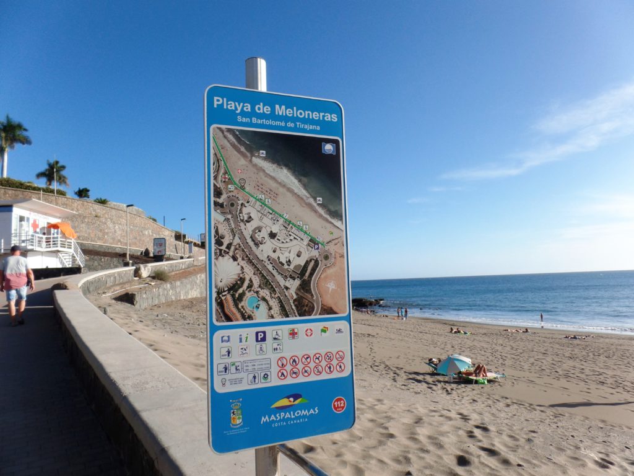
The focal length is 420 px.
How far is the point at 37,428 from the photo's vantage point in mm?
3584

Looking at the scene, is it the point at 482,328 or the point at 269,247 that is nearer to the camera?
the point at 269,247

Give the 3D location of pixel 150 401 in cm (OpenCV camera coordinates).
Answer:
(-119, 117, 302)

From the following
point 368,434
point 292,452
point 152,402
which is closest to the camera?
point 292,452

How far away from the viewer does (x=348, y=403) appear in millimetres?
1864

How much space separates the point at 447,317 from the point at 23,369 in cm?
4265

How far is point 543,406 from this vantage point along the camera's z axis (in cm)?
924

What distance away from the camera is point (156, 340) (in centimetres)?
754

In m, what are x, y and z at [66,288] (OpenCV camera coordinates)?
(-5.91, 1.19, 9.95)

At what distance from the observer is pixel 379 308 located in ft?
204

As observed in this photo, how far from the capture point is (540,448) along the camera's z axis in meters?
5.12

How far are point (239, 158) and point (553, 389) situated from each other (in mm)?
12461

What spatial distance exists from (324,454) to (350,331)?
2.11 meters

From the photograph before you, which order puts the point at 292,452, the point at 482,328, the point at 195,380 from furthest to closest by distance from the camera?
the point at 482,328
the point at 195,380
the point at 292,452

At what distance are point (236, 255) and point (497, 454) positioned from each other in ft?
13.6

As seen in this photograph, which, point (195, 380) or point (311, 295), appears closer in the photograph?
point (311, 295)

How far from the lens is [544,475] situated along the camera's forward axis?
13.8ft

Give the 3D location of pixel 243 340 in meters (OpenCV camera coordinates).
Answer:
(-0.29, 0.41, 1.69)

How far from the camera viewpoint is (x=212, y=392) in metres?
1.62

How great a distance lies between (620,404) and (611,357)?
32.6ft

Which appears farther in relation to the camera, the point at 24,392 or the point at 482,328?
the point at 482,328

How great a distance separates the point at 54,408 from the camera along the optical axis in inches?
158

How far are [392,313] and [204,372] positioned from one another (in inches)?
1851
